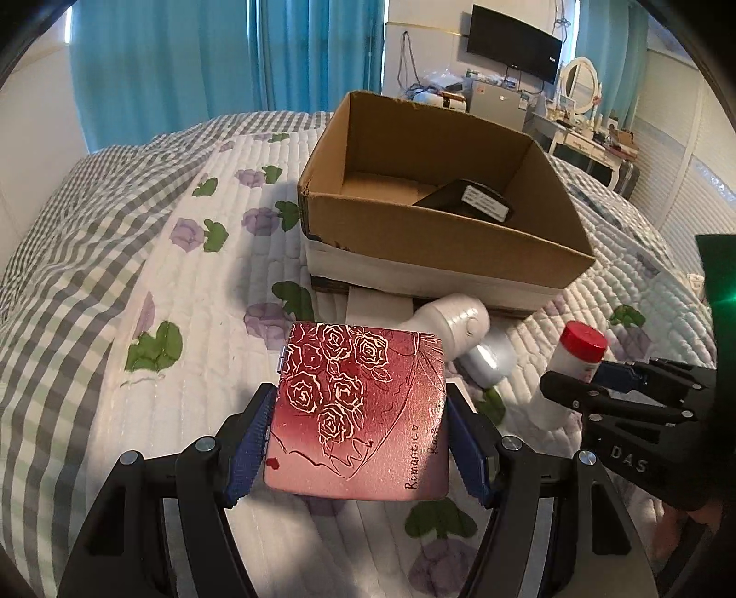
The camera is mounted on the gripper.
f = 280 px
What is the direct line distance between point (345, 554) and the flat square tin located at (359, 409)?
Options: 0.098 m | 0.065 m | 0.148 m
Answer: 0.098 m
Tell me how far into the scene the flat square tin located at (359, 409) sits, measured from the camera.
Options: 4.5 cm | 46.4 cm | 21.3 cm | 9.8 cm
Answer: 9.8 cm
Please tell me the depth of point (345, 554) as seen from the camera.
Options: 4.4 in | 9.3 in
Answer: 4.4 in
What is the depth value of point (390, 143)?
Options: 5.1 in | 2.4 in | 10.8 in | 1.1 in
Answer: 10.8 in
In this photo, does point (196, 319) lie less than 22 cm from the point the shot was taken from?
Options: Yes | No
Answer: Yes
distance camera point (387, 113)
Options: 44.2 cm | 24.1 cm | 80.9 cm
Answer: 24.1 cm
